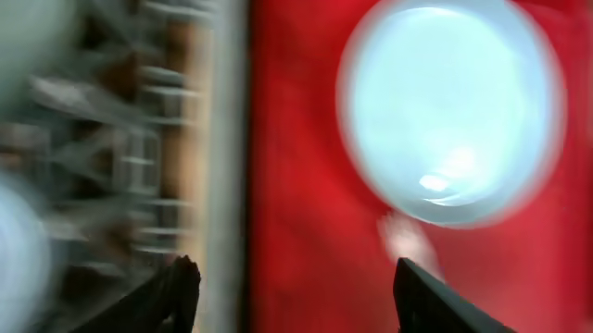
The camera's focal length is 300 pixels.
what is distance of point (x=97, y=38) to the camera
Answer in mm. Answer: About 187 mm.
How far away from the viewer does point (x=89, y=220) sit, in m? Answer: About 0.185 m.
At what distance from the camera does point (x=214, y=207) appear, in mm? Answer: About 208 mm.
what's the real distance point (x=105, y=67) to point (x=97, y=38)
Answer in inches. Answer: About 0.7 in.
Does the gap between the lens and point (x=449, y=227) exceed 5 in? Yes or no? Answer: Yes.
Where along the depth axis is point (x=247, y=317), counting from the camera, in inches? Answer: About 8.6 in.
